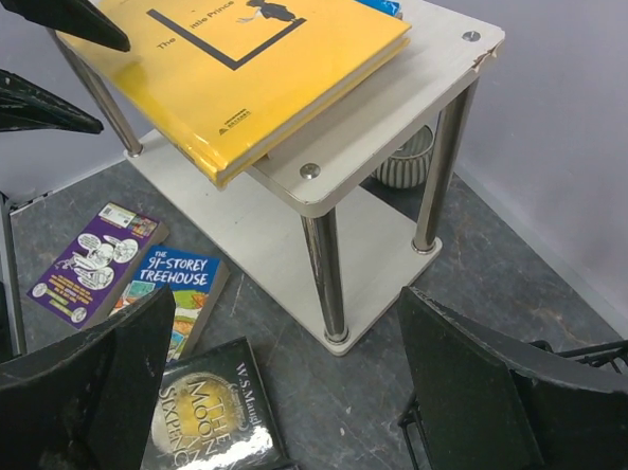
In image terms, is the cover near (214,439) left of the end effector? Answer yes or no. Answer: Yes
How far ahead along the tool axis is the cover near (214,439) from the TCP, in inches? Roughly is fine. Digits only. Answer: 2
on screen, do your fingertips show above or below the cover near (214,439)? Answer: Above
